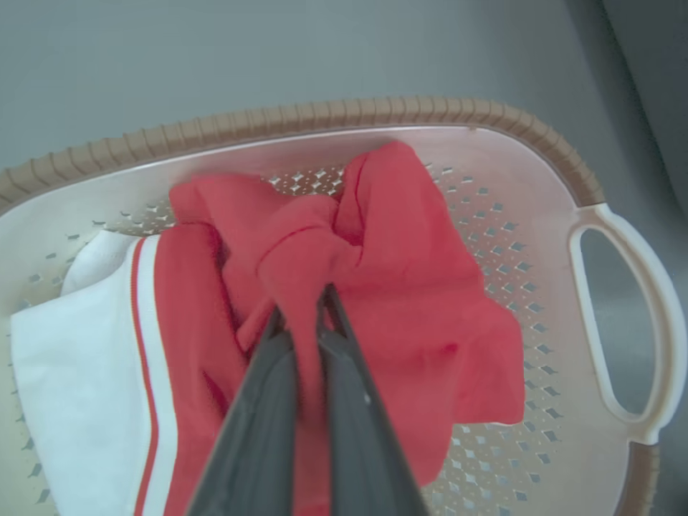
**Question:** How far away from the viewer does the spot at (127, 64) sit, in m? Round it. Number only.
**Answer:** 0.28

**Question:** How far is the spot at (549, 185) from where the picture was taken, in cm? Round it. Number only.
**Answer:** 20

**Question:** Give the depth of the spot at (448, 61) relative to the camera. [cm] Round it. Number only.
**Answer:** 37

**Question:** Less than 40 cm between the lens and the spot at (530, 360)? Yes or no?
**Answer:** Yes.

